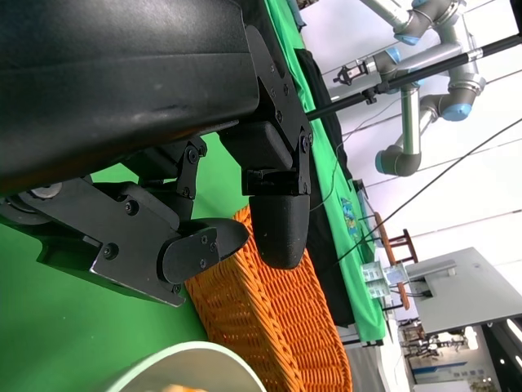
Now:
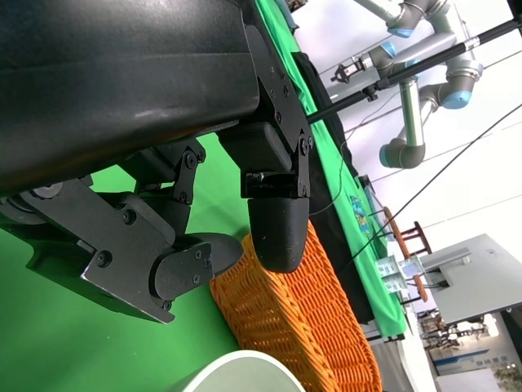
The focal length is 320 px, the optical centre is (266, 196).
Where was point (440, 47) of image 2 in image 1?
[445, 56]
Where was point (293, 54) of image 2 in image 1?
[296, 50]
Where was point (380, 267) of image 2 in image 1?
[365, 271]
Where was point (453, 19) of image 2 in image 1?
[461, 31]
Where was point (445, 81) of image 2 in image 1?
[447, 92]
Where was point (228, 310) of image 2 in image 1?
[200, 301]
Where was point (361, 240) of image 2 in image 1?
[348, 243]
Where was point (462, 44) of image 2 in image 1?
[466, 54]
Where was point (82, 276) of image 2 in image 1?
on the gripper
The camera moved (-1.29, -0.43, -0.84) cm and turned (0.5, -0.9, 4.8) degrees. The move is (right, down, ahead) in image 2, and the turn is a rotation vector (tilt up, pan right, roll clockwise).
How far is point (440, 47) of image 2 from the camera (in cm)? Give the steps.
In image 1: (445, 56)
Lens distortion: small
Without the rotation = (445, 56) rotated by (-0.5, 0.9, -4.8) degrees = (439, 43)
Shift in y = 43 - 47 = -4 px, too small to triangulate
Depth ≈ 139.4 cm
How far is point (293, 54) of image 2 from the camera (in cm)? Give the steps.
In image 1: (296, 50)
Lens distortion: small
Without the rotation = (296, 50) rotated by (-0.5, 0.9, -4.8) degrees = (289, 51)
Shift in x = 289 - 293 = -4 px, too small to triangulate
Depth ≈ 104.5 cm
